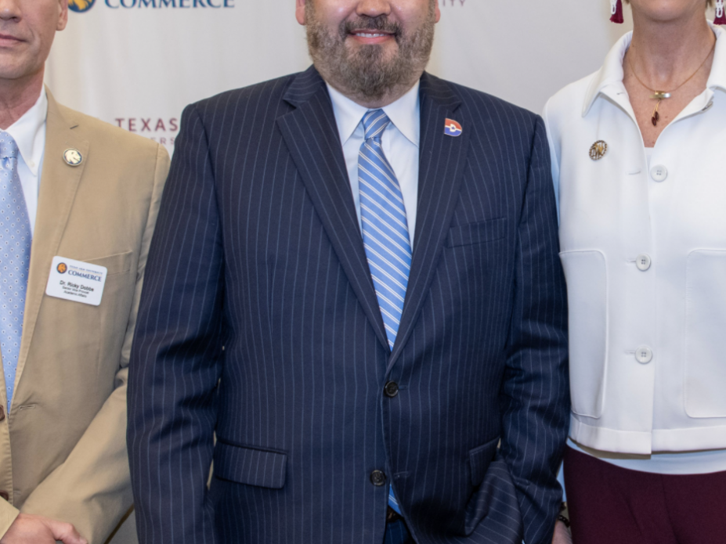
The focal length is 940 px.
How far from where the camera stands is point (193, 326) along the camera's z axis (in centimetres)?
158

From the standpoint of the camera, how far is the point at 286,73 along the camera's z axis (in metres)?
3.56

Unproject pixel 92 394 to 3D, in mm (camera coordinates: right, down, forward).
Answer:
(-501, 233, 1886)

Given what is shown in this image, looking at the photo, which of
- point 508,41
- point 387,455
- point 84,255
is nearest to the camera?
point 387,455

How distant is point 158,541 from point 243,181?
587 mm

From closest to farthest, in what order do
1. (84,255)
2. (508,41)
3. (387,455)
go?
(387,455) < (84,255) < (508,41)

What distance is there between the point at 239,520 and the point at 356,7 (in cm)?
90

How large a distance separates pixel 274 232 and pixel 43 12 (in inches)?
29.4

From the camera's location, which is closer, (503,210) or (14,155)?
(503,210)

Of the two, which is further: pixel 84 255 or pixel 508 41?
pixel 508 41

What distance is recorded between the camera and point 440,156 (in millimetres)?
1640

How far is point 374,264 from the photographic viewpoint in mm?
1602

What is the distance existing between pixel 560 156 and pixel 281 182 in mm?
573

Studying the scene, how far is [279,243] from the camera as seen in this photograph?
1566 mm

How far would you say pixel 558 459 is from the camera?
5.49 ft

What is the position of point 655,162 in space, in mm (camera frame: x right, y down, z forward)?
(529, -200, 1644)

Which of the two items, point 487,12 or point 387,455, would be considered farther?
point 487,12

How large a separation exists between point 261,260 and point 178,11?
223cm

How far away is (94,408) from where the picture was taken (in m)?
1.90

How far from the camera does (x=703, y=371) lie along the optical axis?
5.22 feet

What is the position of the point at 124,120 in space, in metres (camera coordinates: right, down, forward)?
(-0.84, -0.55, 3.60)

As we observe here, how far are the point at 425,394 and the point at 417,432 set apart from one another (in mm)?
63

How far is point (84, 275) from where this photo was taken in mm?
1866
